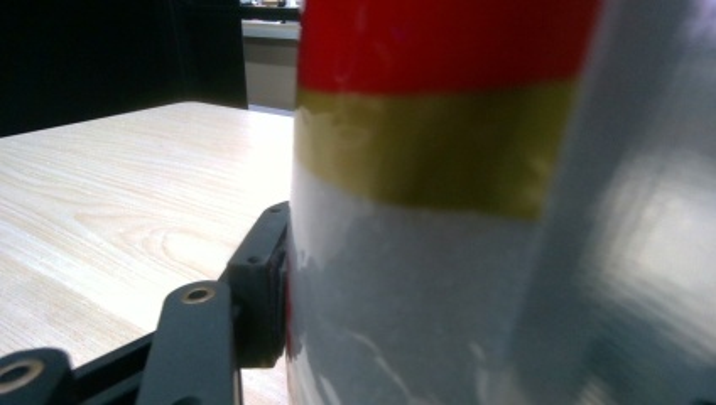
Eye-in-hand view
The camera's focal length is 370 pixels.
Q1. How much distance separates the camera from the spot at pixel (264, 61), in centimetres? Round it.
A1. Approx. 150 centimetres.

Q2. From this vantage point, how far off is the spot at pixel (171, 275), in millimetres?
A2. Approx. 232 millimetres.

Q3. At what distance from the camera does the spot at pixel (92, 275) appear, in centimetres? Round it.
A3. Approx. 23 centimetres.

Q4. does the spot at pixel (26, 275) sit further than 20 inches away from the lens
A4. No.

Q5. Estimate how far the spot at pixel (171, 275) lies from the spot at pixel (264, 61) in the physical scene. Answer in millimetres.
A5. Approx. 1437 millimetres.

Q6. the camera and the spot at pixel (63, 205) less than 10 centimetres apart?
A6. No.

